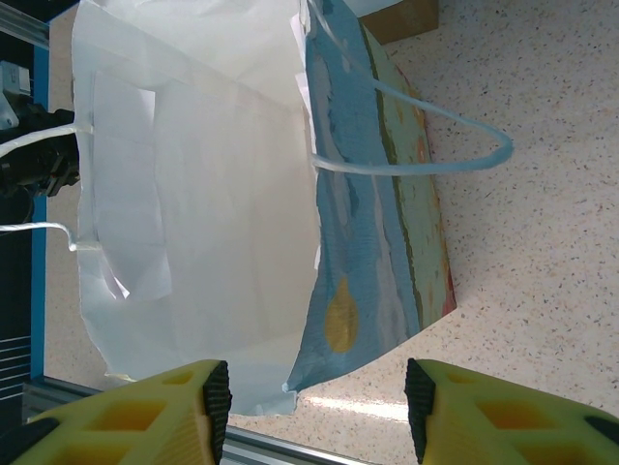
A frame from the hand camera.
The point at <483, 276> and the bag at pixel <243, 194>: distance?
A: 10.3 centimeters
B: 22.3 centimeters
C: 15.2 centimeters
D: 32.7 centimeters

B

The point at <171, 243> and the point at <429, 54>: distance?
A: 46.2 centimeters
B: 13.3 centimeters
C: 30.5 centimeters
D: 20.1 centimeters

C

The point at <544, 336> and the point at <371, 108>: distance?
A: 87.6 centimeters
B: 24.0 centimeters
C: 12.6 centimeters
D: 45.9 centimeters

B

The point at <323, 317> and the point at <508, 384>: distance?
A: 6.5 centimeters
B: 9.5 centimeters

A

